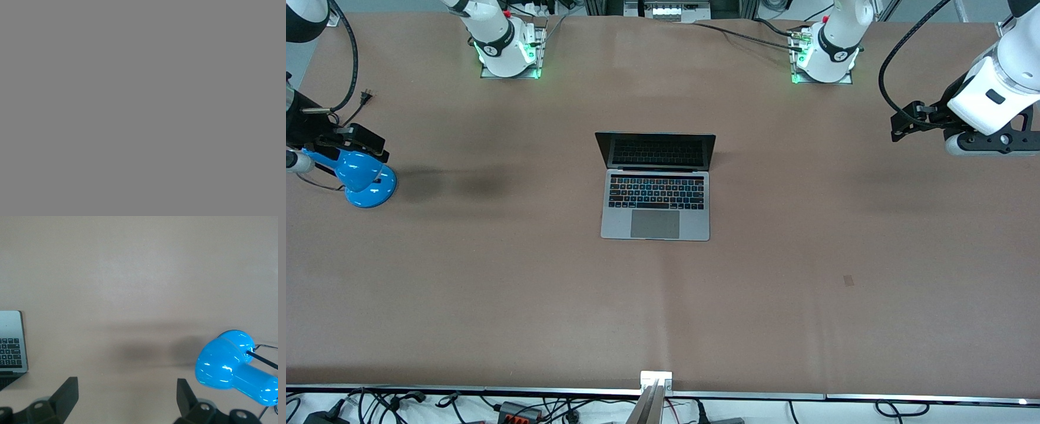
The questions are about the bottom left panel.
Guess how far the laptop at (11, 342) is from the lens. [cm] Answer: 54.8
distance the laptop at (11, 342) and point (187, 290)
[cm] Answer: 59.9
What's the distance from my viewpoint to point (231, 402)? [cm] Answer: 59.4
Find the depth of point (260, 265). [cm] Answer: 52.3
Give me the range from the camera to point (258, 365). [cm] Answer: 57.5
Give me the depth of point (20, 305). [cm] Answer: 53.9
